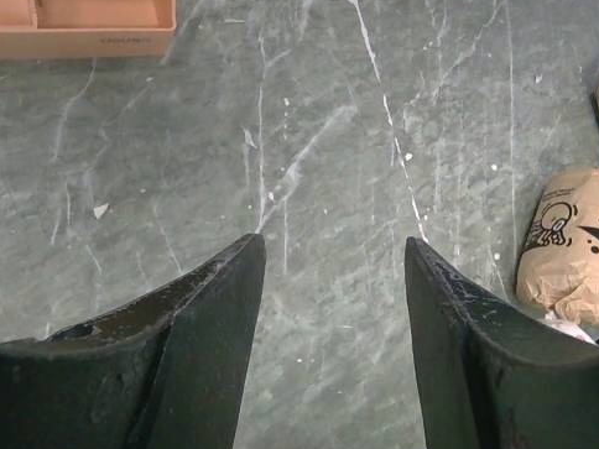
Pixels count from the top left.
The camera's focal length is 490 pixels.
Based on this wrist cam shot, is the kraft roll seen at (583, 265) left of where the TCP is now? Write 1 for yes and 0 for no.
=> 0
In this picture, how far from the camera is the kraft roll seen at (583, 265)? Answer in a sentence.
=> The camera sees the kraft roll seen at (583, 265) at a depth of 16.7 in.
